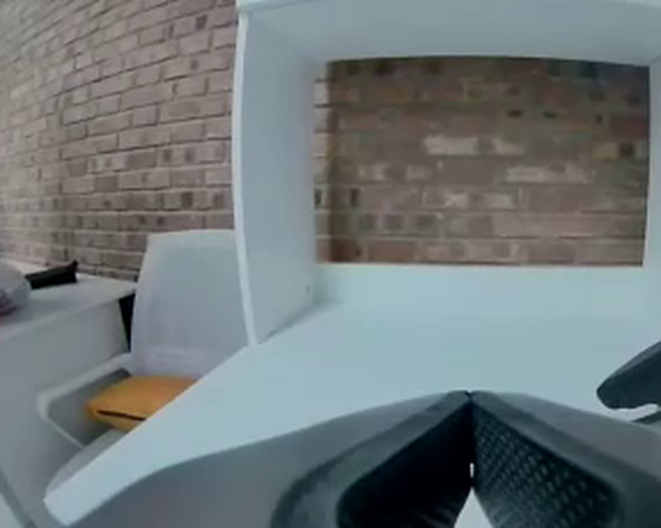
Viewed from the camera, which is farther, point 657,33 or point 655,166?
point 655,166

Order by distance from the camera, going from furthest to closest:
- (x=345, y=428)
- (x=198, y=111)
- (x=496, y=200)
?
(x=198, y=111)
(x=496, y=200)
(x=345, y=428)

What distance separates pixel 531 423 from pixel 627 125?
80.1cm

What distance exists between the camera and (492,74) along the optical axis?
62.1 cm

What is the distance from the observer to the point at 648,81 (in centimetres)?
47.2

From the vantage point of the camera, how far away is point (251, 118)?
0.550m

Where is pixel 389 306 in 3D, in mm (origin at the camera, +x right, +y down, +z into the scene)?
(118, 90, 727)

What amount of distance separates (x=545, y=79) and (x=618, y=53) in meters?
0.177

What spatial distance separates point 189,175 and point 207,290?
0.309 metres

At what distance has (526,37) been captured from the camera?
1.463 ft

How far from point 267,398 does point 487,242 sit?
0.540 metres

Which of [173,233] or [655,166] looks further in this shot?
[173,233]

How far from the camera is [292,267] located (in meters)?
0.698

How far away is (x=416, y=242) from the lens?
0.773 m

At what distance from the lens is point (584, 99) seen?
0.549 meters

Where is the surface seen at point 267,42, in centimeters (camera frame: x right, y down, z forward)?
(-12.9, -36.0, 54.7)

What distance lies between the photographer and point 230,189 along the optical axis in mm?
936

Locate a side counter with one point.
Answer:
(49, 338)
